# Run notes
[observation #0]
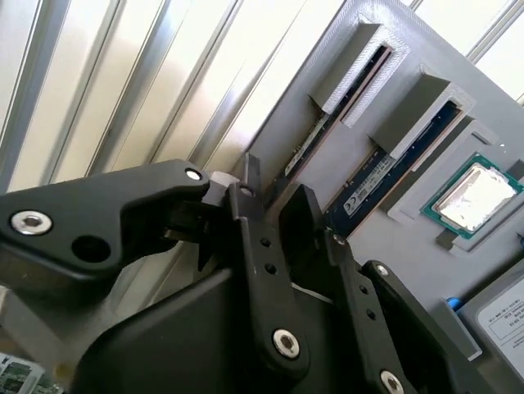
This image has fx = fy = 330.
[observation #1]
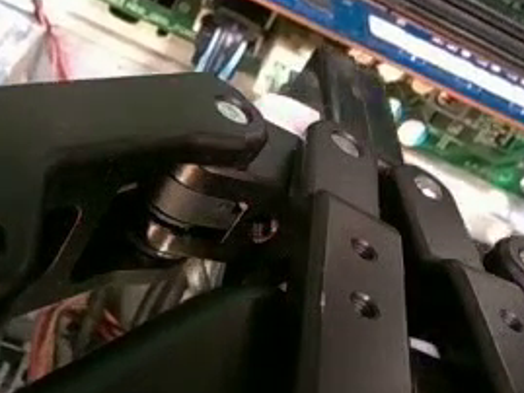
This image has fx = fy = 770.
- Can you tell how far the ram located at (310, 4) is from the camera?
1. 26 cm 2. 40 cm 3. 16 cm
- 3. 16 cm
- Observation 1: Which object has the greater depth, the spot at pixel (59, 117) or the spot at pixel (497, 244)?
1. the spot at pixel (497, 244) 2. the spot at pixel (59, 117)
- 1. the spot at pixel (497, 244)
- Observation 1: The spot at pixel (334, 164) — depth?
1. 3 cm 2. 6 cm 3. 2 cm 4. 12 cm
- 4. 12 cm
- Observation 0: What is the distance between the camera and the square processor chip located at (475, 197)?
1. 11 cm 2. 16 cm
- 2. 16 cm
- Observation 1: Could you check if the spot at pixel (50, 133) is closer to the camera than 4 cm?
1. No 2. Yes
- 1. No
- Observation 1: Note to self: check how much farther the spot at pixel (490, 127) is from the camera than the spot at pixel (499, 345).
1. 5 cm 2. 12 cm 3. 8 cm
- 2. 12 cm
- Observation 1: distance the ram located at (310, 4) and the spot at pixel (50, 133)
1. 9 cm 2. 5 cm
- 1. 9 cm
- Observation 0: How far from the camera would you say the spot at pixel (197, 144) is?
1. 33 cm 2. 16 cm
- 2. 16 cm
